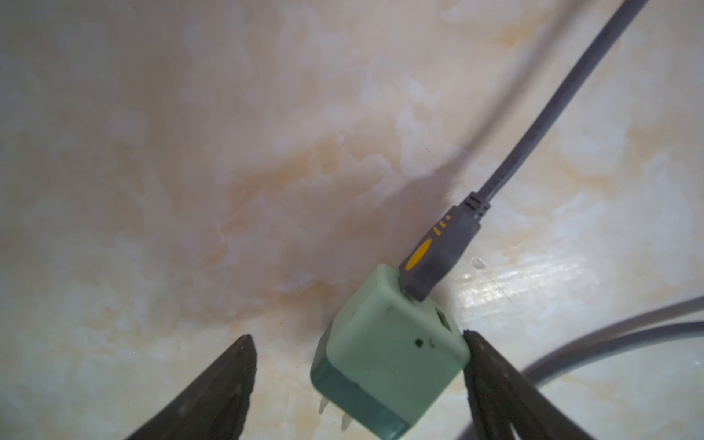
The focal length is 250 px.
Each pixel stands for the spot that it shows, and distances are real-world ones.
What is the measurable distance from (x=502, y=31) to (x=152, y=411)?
0.221m

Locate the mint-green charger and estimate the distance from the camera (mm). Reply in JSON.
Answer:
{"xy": [392, 350], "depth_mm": 77}

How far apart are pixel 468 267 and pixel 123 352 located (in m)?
0.166

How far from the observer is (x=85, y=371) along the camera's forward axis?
0.124 meters

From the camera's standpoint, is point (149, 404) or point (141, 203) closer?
point (141, 203)

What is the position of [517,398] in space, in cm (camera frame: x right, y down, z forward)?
(4.3, 4.7, 6.5)

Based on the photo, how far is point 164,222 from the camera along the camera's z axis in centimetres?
10.5

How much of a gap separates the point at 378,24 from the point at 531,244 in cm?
9.6

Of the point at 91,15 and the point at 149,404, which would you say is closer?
the point at 91,15

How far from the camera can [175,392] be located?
0.122 m

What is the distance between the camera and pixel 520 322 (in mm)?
103

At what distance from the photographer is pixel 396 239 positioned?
10.0cm

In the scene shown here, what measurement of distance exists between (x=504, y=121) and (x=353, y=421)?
0.140 meters

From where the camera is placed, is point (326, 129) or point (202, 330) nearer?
point (326, 129)

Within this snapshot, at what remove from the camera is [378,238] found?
0.328 ft

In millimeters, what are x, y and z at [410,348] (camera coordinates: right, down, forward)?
(17, 40, 77)

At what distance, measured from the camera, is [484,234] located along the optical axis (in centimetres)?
9.7

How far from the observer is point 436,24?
84mm
